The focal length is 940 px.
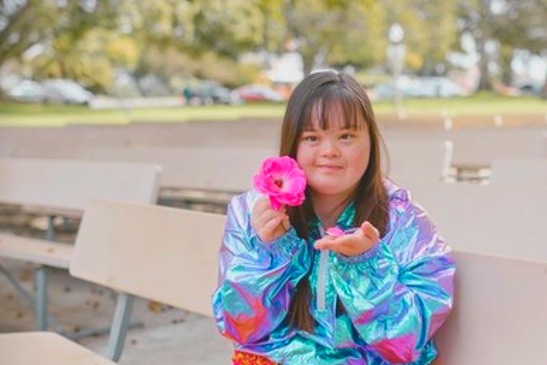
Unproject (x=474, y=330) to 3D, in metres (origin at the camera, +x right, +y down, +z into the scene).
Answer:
(0.50, 0.36, 2.29)

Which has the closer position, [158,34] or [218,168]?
[218,168]

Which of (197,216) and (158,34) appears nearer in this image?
(197,216)

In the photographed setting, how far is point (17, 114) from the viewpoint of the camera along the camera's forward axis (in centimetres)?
3288

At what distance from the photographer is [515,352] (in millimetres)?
2190

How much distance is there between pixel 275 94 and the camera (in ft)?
180

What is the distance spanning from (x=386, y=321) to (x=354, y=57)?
46.0m

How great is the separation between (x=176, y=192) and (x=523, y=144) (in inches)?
123

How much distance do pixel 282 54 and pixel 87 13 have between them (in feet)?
70.6

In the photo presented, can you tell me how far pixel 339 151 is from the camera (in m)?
2.27

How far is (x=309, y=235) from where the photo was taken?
92.9 inches

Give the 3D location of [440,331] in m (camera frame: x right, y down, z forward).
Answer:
(0.43, 0.38, 2.39)

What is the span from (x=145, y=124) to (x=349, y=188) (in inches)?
446

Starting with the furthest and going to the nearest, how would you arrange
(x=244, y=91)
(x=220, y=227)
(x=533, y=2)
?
(x=244, y=91) > (x=533, y=2) > (x=220, y=227)

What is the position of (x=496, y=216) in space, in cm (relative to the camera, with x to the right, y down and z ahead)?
(97, 15, 402)

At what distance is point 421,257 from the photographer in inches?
86.2

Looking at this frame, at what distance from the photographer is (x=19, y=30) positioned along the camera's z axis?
111 ft

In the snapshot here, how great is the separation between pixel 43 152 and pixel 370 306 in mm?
7736

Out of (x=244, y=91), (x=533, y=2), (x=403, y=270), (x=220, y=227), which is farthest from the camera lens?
(x=244, y=91)

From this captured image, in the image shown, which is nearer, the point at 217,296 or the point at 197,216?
the point at 217,296

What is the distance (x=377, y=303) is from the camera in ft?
6.73

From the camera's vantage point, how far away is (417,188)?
14.6 ft

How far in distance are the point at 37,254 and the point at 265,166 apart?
133 inches
